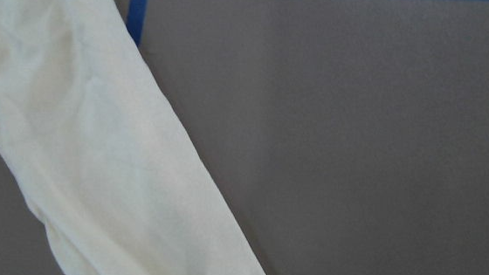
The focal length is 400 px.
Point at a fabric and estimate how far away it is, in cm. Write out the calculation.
Position in the image: (148, 244)
Edge pixels: (45, 226), (191, 144)
Size in the image = √((191 - 45)² + (226 - 144)²) = 167 px
True size ≈ 8.6 cm
Depth = focal length × true size / size in the image = 400 × 8.6 / 167 = 20.6 cm
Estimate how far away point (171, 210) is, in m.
0.189
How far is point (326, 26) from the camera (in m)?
0.182
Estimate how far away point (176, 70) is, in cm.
20.0
